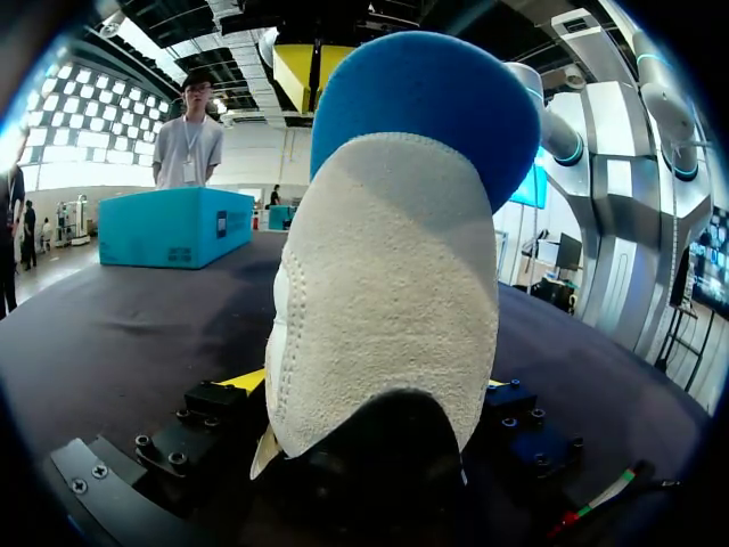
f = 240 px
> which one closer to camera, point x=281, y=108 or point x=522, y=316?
Point x=522, y=316.
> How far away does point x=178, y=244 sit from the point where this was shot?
12.6 in.
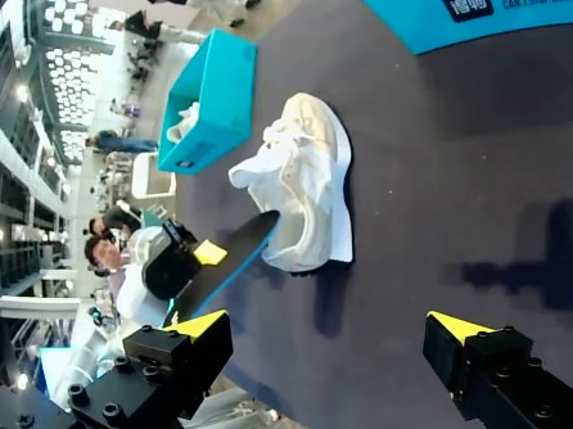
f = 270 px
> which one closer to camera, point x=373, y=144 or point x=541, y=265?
Point x=541, y=265.
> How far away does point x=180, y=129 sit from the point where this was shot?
29.5 in.
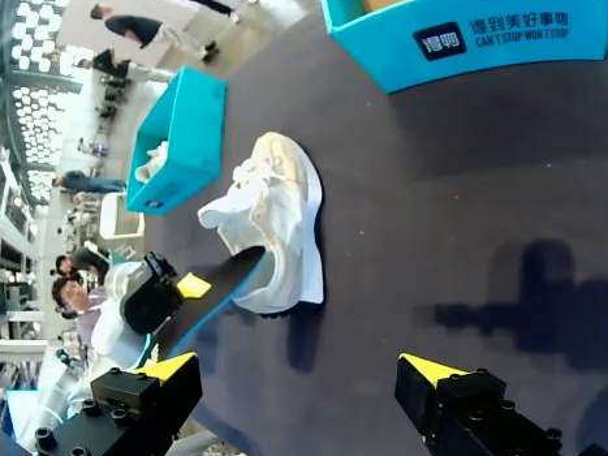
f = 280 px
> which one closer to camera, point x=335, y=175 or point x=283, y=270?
Point x=283, y=270.
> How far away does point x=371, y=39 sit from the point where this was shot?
10.0 in.
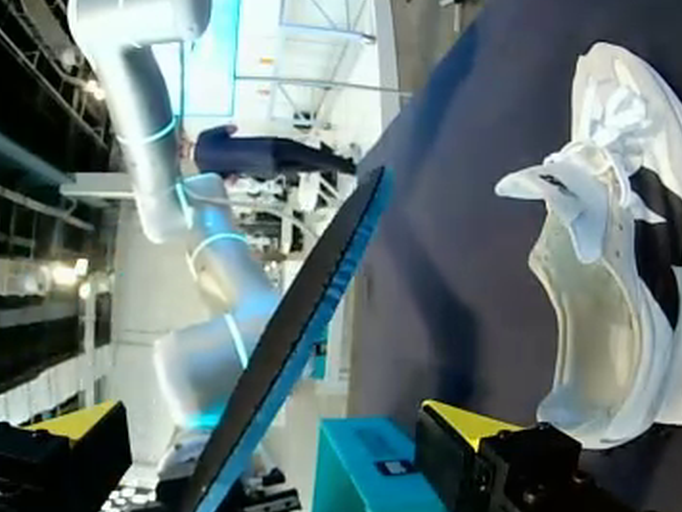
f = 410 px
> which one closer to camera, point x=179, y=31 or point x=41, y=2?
Point x=179, y=31.
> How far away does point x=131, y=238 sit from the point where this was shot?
258.9 in.
